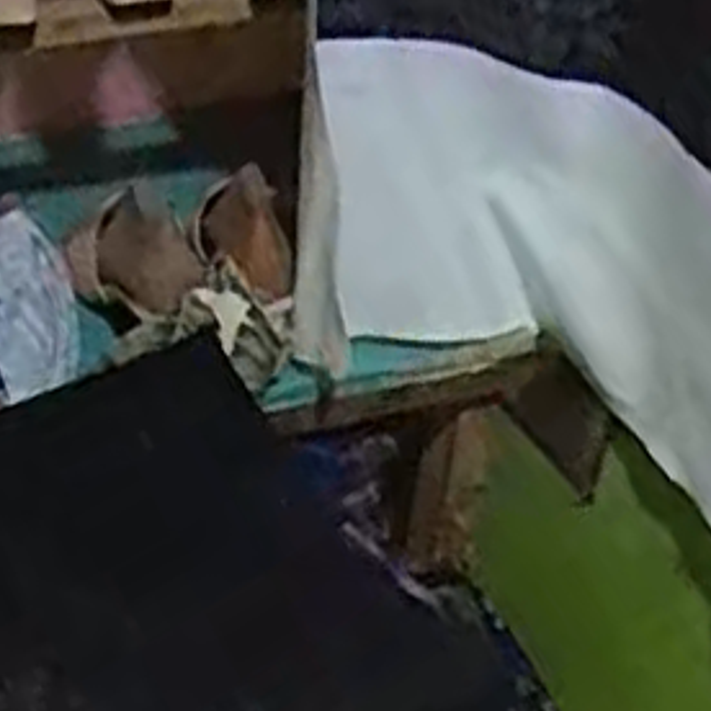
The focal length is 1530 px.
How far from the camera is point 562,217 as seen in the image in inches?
41.77

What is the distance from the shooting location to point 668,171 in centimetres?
101.7

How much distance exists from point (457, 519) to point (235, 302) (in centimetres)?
31.6

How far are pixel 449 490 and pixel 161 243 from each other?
0.313 meters

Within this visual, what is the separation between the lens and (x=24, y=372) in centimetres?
96.2

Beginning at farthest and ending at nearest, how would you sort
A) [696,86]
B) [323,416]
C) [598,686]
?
[598,686] > [323,416] > [696,86]

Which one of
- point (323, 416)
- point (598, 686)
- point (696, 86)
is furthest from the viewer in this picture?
point (598, 686)

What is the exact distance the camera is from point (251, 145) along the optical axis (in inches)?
56.45

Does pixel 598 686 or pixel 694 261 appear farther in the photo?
pixel 598 686

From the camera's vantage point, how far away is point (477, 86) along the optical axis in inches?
41.39

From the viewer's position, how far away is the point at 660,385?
1.058m

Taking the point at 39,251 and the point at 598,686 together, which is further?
the point at 598,686

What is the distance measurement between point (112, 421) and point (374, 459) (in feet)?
0.991

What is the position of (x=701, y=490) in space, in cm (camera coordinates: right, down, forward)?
(23.1, 9.1, 104.4)

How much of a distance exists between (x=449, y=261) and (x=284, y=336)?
0.128 meters

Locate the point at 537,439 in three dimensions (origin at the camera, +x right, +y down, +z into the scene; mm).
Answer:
(141, 66, 1208)

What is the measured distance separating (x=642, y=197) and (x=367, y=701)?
0.384 meters

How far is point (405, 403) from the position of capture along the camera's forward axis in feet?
3.763

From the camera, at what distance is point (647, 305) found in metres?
1.049

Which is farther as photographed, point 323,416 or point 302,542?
point 323,416

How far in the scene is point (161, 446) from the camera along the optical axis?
975 millimetres

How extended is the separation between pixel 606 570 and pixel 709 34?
1.449 ft

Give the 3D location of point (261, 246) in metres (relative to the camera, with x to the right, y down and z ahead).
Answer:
(-0.063, -0.073, 1.020)
